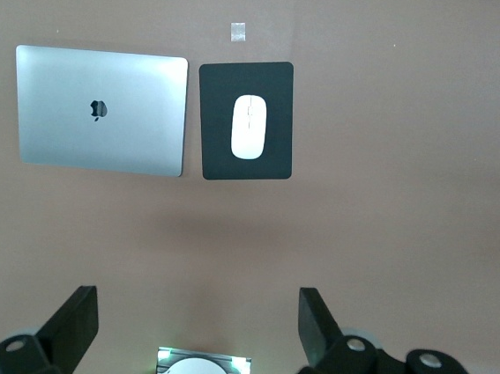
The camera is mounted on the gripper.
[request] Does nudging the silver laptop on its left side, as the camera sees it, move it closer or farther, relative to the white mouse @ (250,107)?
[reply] closer
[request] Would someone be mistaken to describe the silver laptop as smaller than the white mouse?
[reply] yes
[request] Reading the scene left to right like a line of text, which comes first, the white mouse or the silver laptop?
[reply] the silver laptop
